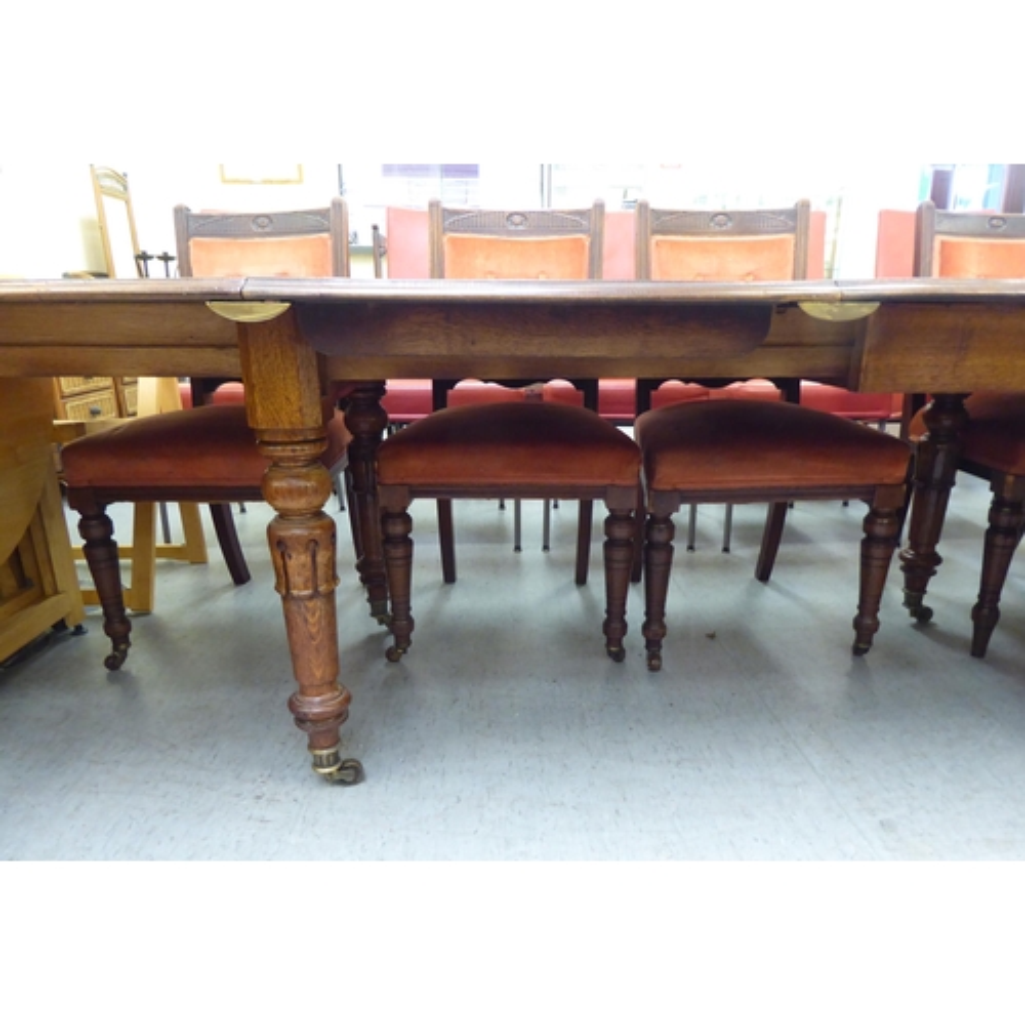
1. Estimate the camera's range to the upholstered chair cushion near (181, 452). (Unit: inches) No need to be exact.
54 in
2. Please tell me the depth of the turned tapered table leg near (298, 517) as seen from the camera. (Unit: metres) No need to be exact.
1.12 m
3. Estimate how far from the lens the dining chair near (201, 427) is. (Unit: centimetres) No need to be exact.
143 cm
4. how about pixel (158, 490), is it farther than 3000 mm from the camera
No
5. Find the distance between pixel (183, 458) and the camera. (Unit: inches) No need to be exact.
54 in
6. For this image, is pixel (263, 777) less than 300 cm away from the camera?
Yes
